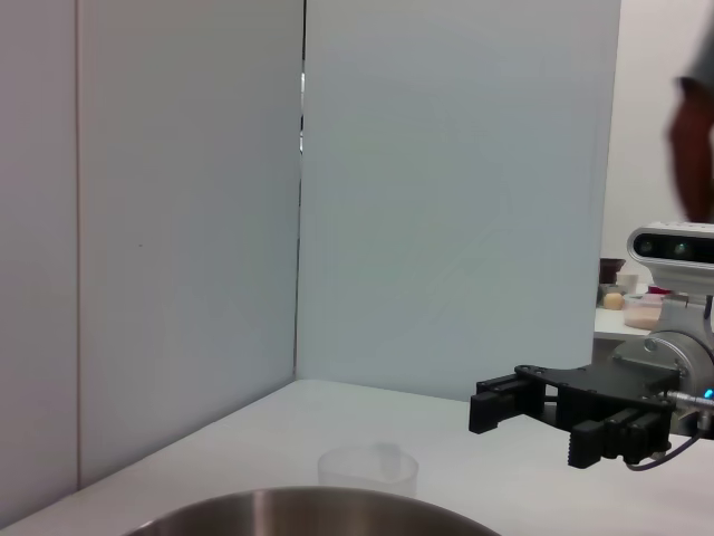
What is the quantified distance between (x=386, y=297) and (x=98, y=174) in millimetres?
443

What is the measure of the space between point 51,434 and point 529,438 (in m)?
0.488

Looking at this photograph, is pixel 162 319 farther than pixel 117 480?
Yes

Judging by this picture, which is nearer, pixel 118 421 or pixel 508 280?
pixel 118 421

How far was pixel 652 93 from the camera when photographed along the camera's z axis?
236.5cm

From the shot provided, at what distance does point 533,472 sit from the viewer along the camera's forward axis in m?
0.662

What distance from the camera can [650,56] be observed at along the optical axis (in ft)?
7.710

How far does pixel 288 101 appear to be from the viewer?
888mm

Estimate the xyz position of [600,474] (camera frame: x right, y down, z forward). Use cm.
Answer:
(24.4, 19.7, 66.6)

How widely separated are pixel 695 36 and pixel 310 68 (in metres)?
1.898

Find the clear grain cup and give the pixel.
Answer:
[369, 467]

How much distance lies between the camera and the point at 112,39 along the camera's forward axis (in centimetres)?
59.4

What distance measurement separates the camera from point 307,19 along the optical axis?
2.994ft

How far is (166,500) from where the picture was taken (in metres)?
0.581

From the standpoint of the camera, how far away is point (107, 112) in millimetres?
595

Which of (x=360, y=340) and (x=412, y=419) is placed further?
(x=360, y=340)

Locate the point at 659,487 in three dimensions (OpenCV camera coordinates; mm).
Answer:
(289, 202, 639)

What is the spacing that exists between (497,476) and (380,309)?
326mm
